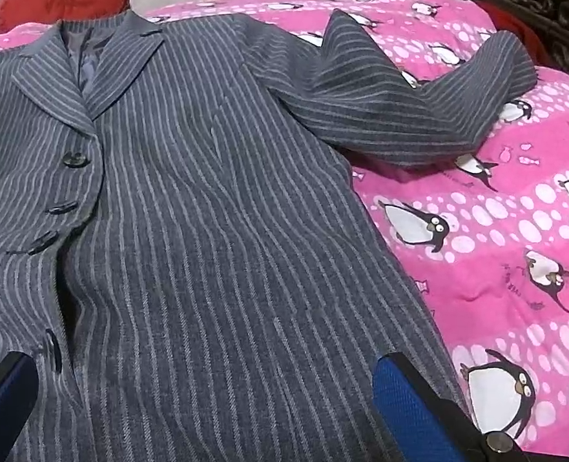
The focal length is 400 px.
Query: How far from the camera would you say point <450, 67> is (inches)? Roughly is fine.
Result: The camera is 17 in from point <450, 67>.
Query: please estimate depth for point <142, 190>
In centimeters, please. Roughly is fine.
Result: The camera is 26 cm from point <142, 190>.
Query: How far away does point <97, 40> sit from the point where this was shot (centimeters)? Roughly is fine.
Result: Roughly 40 cm from the viewpoint.
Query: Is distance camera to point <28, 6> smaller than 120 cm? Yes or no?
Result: yes
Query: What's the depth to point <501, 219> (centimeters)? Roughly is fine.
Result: Somewhere near 28 cm.
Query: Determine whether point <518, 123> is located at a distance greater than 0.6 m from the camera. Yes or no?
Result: no
